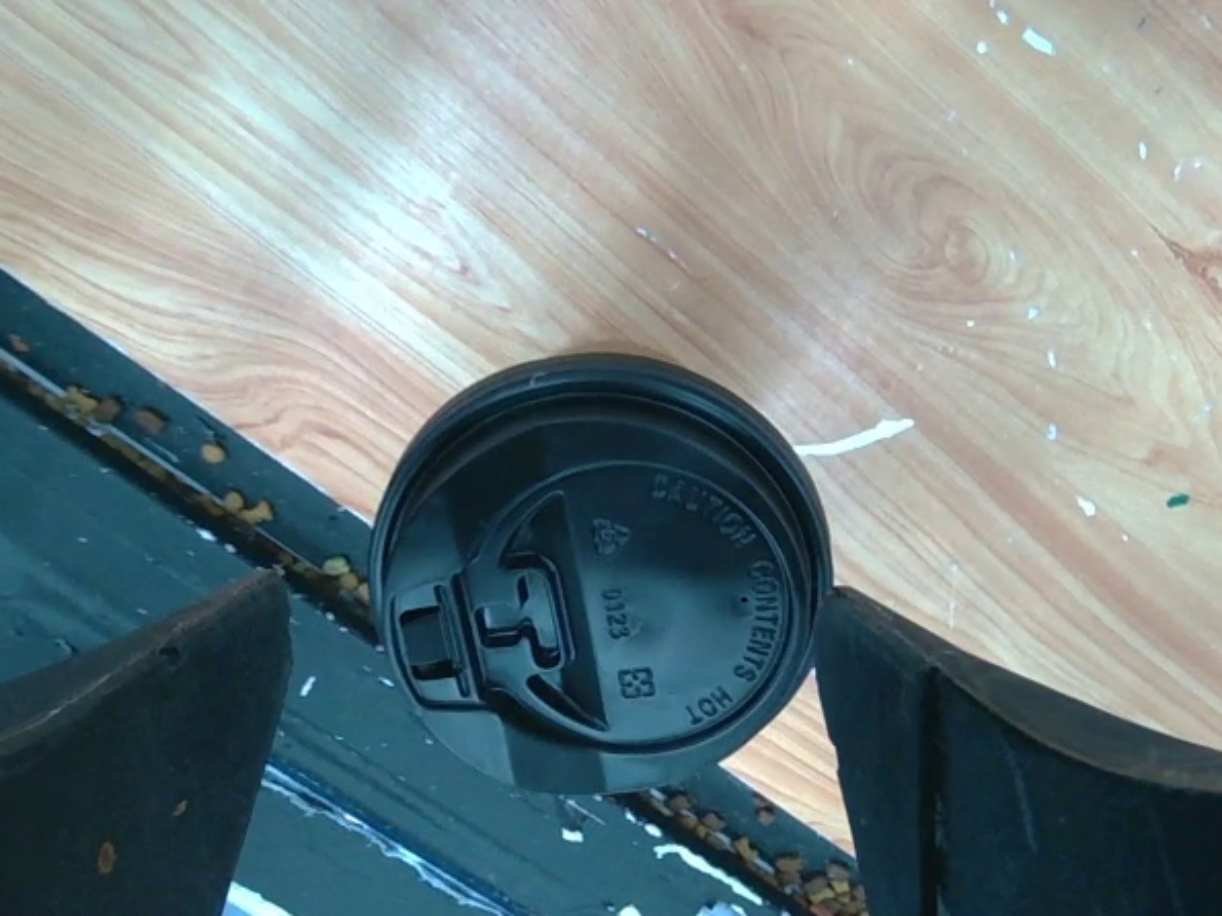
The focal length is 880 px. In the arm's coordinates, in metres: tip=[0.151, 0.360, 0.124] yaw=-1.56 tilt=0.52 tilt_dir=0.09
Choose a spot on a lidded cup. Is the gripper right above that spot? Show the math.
Lidded cup: at (602, 578)
Spot straight below the gripper: (554, 567)
Error right in the image ≈ 0.008 m
Error up in the image ≈ -0.001 m
Image right, in the arm's axes = (cos(yaw), sin(yaw)) = (cos(-1.56), sin(-1.56)) = (0.011, -1.000)
Image up, in the arm's axes = (-sin(yaw), cos(yaw)) = (1.000, 0.011)
Move = error right × image right + error up × image up = 0.008 × (0.011, -1.000) + (-0.001) × (1.000, 0.011) = (-0.001, -0.008) m
New position = tip + move = (0.151, 0.360) + (-0.001, -0.008) = (0.150, 0.352) m
Distance to move = √((-0.001)² + (-0.008)²) = 0.008 m
Lined up (within 0.02 m)? 0.008 < 0.02, so yes
